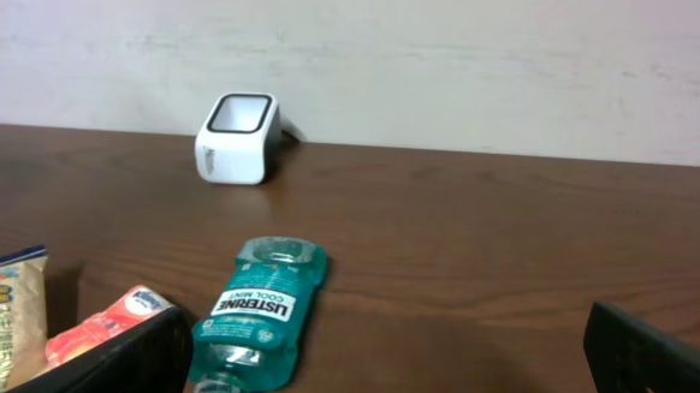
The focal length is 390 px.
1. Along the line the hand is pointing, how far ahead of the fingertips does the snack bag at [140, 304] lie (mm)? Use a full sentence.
The forward distance from the fingertips along the tool axis to the snack bag at [140, 304] is 150mm.
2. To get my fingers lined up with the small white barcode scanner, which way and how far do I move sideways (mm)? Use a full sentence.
With respect to the gripper tips, the lateral displacement of the small white barcode scanner is 177mm to the left.
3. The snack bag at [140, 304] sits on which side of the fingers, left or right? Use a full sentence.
To grasp the snack bag at [140, 304], the jaws have to slide left.
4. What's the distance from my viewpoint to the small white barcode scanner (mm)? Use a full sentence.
The small white barcode scanner sits 476mm from the camera.
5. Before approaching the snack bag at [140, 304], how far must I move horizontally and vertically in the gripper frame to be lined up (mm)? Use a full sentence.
The in-plane displacement from the gripper axis to the snack bag at [140, 304] amounts to 175mm to the left and 114mm down.
